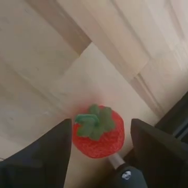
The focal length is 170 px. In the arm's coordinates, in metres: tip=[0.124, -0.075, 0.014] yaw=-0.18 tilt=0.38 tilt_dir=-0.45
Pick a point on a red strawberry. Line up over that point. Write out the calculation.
Red strawberry: at (99, 137)
Going straight down, the gripper lands at: (100, 119)
Gap right in the image ≈ -0.003 m
Gap up in the image ≈ -0.010 m
Image right, in the arm's axes = (cos(yaw), sin(yaw)) = (cos(-0.18), sin(-0.18)) = (0.984, -0.179)
Image up, in the arm's axes = (-sin(yaw), cos(yaw)) = (0.179, 0.984)
Move = gap right × image right + gap up × image up = -0.003 × (0.984, -0.179) + (-0.010) × (0.179, 0.984) = (-0.005, -0.009) m
Target = tip + move = (0.124, -0.075) + (-0.005, -0.009) = (0.119, -0.084) m
Distance to move = √((-0.005)² + (-0.009)²) = 0.010 m
Already lined up (within 0.02 m)? 0.010 < 0.02, so yes
